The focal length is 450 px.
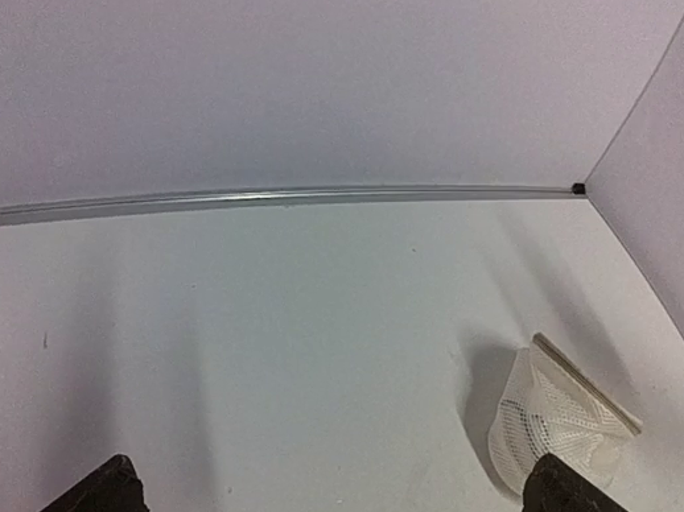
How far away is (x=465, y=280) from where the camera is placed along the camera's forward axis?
610mm

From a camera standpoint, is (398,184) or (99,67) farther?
(398,184)

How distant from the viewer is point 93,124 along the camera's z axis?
0.505m

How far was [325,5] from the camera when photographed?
48.2 centimetres

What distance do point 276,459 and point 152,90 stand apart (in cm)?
44.7

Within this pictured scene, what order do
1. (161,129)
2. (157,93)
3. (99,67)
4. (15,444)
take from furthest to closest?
(161,129) > (157,93) > (99,67) > (15,444)

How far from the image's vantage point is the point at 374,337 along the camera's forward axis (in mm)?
518

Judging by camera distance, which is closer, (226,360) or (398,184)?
(226,360)

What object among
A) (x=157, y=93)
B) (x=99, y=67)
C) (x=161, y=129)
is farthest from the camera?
(x=161, y=129)

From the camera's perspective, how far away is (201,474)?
14.70 inches

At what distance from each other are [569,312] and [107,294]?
628 millimetres

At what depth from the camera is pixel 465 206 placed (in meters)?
0.719

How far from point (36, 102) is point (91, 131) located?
0.285 feet

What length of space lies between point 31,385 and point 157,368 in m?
0.145

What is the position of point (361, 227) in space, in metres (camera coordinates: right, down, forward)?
(0.027, -0.040, 0.633)

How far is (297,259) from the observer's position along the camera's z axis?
57.1 centimetres

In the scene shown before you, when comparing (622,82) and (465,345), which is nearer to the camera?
(465,345)

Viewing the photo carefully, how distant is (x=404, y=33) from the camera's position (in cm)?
53.4

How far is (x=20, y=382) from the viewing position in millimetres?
379

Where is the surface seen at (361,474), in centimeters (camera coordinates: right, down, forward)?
(1.9, 21.4, 40.7)

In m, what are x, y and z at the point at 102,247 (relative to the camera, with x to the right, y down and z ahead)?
(-0.303, -0.011, 0.517)

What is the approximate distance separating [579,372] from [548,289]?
11.41 inches

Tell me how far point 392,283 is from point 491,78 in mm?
344
